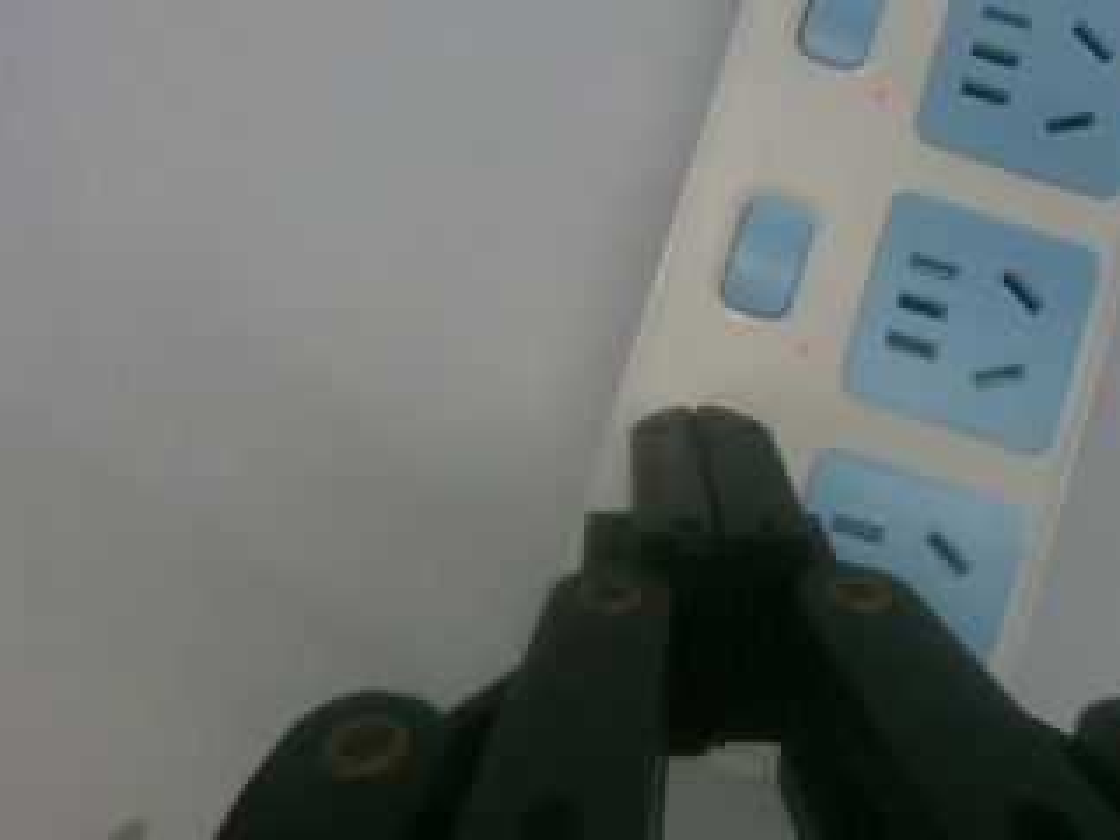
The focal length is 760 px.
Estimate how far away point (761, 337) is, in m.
0.12
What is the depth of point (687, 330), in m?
0.12
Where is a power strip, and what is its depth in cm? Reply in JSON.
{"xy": [880, 309], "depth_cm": 12.0}
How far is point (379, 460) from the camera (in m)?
0.15
